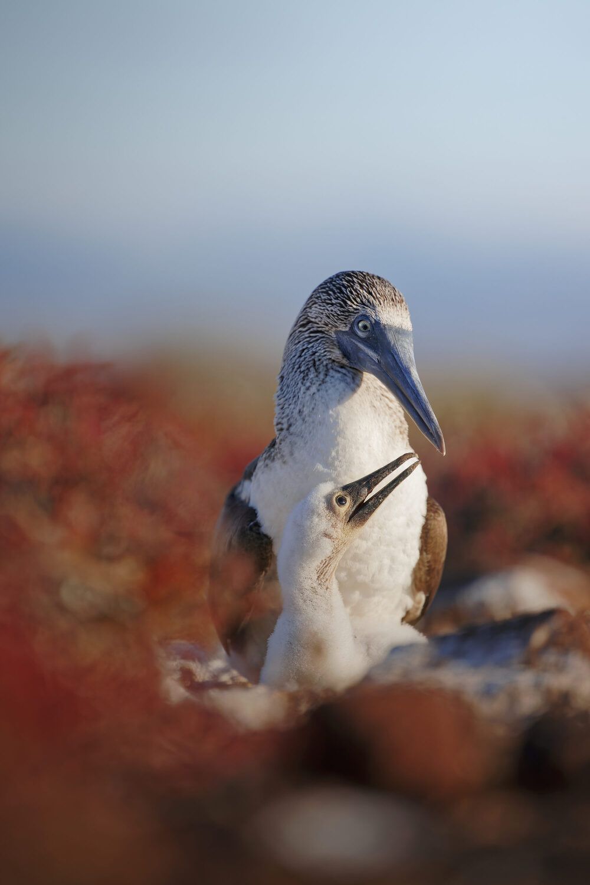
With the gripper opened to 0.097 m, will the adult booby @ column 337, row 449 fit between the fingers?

No.

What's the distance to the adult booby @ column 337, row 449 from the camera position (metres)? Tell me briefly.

It's roughly 0.805 m from the lens.

